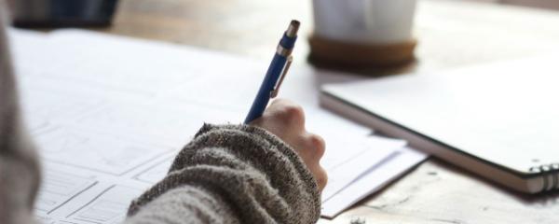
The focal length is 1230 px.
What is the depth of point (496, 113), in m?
1.079
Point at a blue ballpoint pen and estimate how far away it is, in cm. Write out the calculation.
Pixel: (275, 72)
Edges: (247, 123), (298, 21)
Apparent size = √((298 − 247)² + (123 − 21)²) = 114 px
Physical size ≈ 8.4 cm
Depth = focal length × physical size / apparent size = 1230 × 8.4 / 114 = 90.6 cm
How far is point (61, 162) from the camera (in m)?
0.999
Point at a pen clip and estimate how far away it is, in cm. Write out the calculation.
Pixel: (281, 77)
Edges: (272, 97), (291, 56)
Apparent size = √((291 − 272)² + (97 − 56)²) = 45 px
Physical size ≈ 3.3 cm
Depth = focal length × physical size / apparent size = 1230 × 3.3 / 45 = 90.2 cm
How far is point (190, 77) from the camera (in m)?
1.253
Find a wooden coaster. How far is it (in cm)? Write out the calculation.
Pixel: (359, 54)
Edges: (310, 52), (413, 55)
Apparent size = √((413 − 310)² + (55 − 52)²) = 103 px
Physical size ≈ 10.9 cm
Depth = focal length × physical size / apparent size = 1230 × 10.9 / 103 = 130.2 cm
